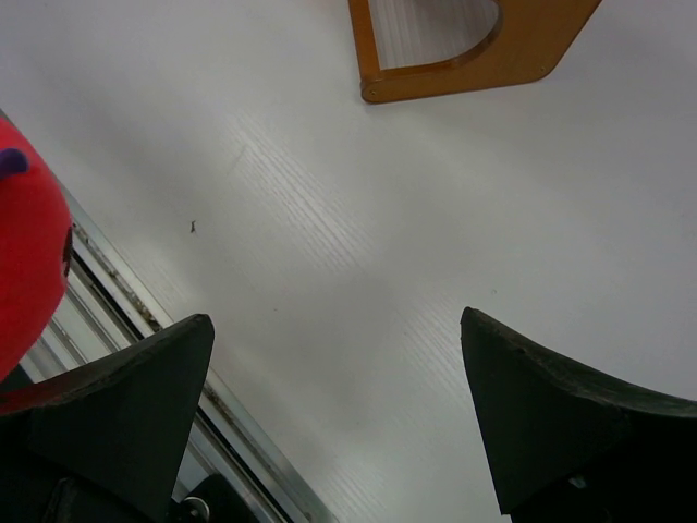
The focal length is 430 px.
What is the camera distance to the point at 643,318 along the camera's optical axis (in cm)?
38.6

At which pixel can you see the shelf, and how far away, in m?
[436, 78], 0.402 m

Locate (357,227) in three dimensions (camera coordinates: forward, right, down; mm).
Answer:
(410, 7, -36)

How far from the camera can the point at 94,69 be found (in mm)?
451

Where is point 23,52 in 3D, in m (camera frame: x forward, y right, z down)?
(0.457, -0.351, -0.227)

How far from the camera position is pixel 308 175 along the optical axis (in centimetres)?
42.1

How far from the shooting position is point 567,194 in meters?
0.409

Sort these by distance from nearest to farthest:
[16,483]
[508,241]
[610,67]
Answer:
[16,483]
[508,241]
[610,67]

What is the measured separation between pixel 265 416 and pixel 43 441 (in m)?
0.334

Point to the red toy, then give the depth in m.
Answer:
(22, 251), 0.128 m

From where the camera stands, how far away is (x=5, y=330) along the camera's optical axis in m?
0.128

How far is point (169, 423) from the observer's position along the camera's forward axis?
11.2 cm

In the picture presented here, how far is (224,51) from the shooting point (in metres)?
0.450

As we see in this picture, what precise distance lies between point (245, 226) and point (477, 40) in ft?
0.993

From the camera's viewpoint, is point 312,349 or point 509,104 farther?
point 509,104

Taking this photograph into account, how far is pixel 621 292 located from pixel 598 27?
0.276 m

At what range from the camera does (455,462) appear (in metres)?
0.369

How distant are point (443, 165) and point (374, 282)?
5.28 inches

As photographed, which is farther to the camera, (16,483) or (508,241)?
(508,241)
